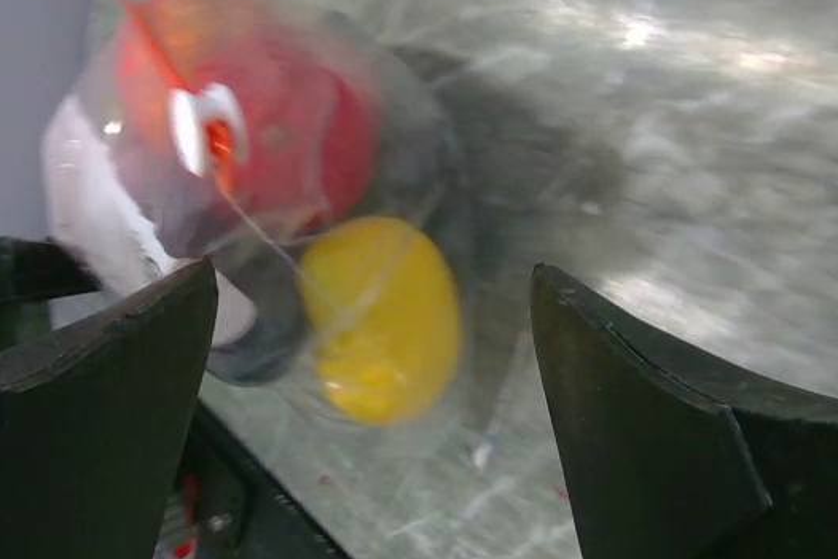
**Question:** What does the yellow fruit at pixel column 378, row 292 measure across? I need it in cm.
**Answer:** roughly 5.5cm

**Question:** Please tell me the depth of the yellow fruit at pixel column 378, row 292 as seen from the camera. I need it in cm.
**Answer:** roughly 21.5cm

